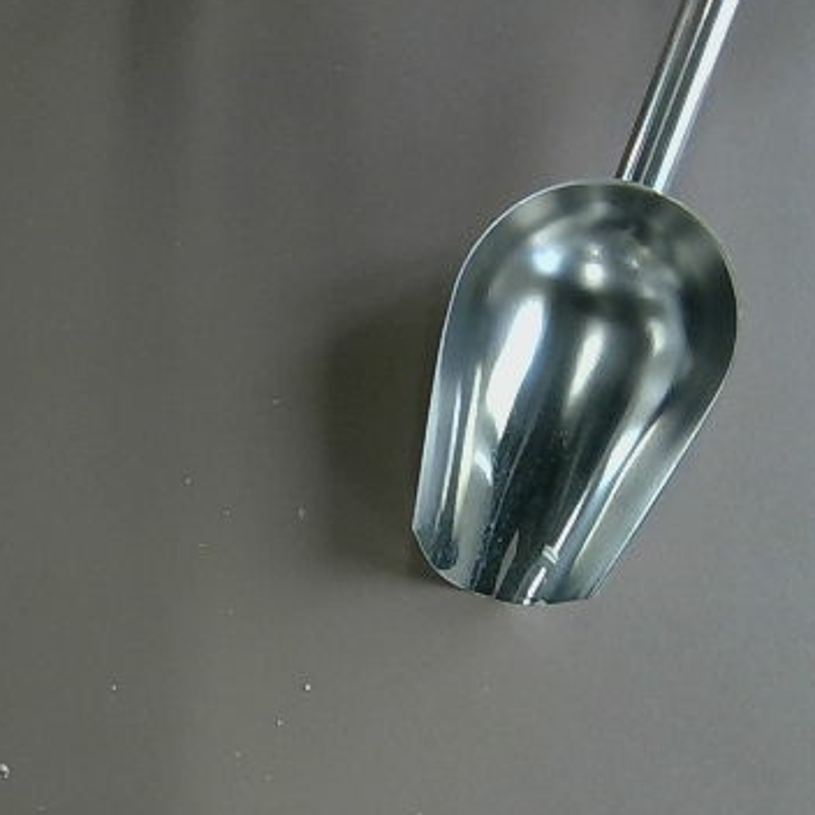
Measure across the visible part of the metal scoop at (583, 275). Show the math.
Physical size ~ 9.0 cm
Edge pixels: (471, 251), (736, 309)
Apparent size = sqrt((736 - 471)**2 + (309 - 251)**2) = 271 px
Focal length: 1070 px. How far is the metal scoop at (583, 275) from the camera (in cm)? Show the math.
Depth = focal length * physical size / apparent size = 1070 * 9.0 / 271 = 35.5 cm
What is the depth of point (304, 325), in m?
0.40
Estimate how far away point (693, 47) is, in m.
0.35
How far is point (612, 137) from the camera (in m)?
0.40
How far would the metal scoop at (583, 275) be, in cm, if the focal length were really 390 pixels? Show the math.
Depth = focal length * physical size / apparent size = 390 * 9.0 / 271 = 13.0 cm
